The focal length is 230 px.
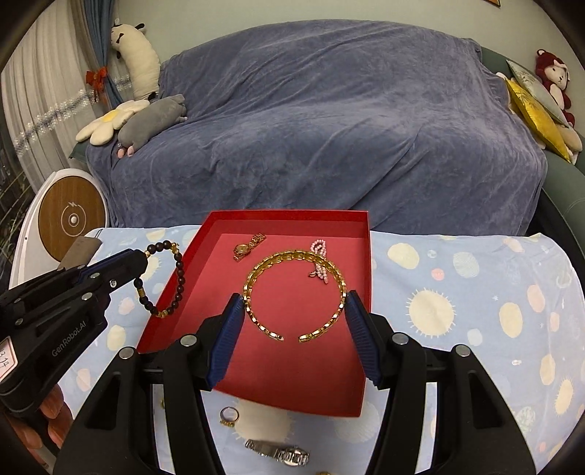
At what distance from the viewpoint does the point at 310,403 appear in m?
0.177

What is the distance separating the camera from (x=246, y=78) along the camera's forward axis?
0.903m

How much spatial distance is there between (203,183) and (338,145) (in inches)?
20.50

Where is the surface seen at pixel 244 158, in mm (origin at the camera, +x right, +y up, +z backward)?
(-166, 270, -724)

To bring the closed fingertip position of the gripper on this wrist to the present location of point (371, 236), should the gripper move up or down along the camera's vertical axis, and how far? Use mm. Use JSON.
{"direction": "up", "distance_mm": 38}

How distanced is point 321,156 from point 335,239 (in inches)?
17.12

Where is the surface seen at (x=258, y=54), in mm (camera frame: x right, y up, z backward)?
(-172, 921, -853)

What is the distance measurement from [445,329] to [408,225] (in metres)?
0.559

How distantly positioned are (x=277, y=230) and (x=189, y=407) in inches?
11.83

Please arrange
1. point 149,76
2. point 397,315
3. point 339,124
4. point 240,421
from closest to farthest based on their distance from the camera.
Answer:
point 240,421
point 397,315
point 339,124
point 149,76

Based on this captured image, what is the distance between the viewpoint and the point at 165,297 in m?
0.244

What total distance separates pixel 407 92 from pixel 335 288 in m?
0.966

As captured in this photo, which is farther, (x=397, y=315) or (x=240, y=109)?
(x=240, y=109)

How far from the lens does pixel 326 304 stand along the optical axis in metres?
0.255

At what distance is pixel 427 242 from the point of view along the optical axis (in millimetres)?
297

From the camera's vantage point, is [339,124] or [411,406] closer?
[411,406]

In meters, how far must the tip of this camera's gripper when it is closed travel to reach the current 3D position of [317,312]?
0.133

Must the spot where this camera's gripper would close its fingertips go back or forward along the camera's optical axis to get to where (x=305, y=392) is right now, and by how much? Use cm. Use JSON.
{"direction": "forward", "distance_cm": 5.7}

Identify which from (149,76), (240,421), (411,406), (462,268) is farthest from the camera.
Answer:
(149,76)

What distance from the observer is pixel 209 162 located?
75.7 cm

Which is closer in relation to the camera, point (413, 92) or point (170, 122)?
point (413, 92)

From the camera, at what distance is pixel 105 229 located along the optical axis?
1.505 ft

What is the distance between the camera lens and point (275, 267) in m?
0.306

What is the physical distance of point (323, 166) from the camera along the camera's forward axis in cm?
68.4

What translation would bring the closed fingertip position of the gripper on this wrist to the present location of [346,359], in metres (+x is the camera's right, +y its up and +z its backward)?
(0.054, -0.090, -0.075)

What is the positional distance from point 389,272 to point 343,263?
0.063 m

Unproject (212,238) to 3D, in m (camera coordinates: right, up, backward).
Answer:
(-0.129, -0.001, -0.348)
